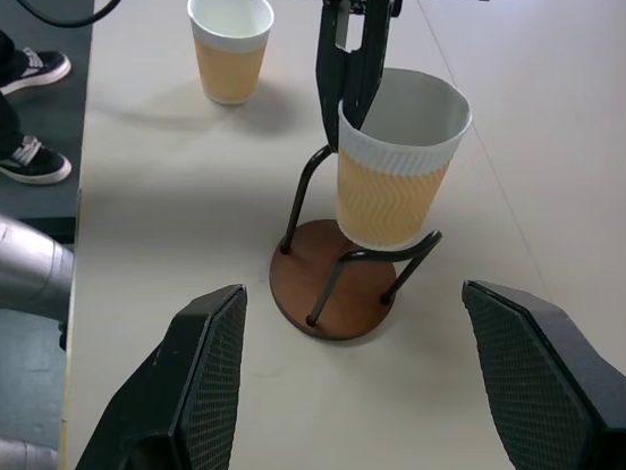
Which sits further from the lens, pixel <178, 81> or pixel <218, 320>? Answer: Pixel <178, 81> is further away.
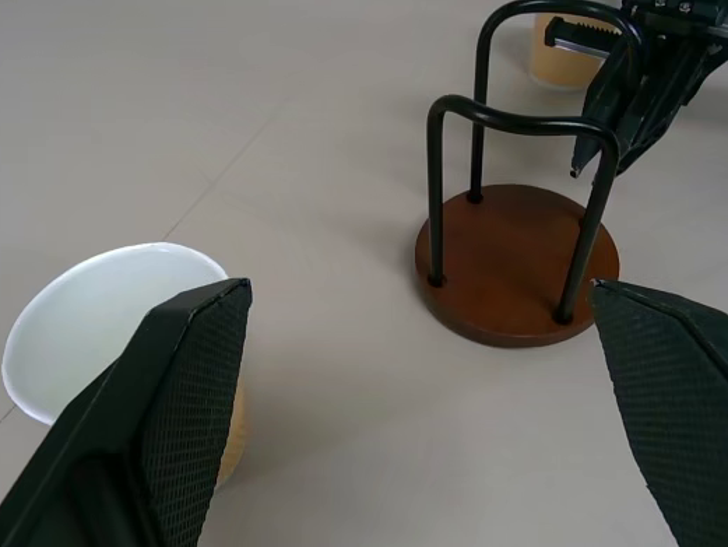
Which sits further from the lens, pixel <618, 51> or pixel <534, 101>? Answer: Pixel <534, 101> is further away.
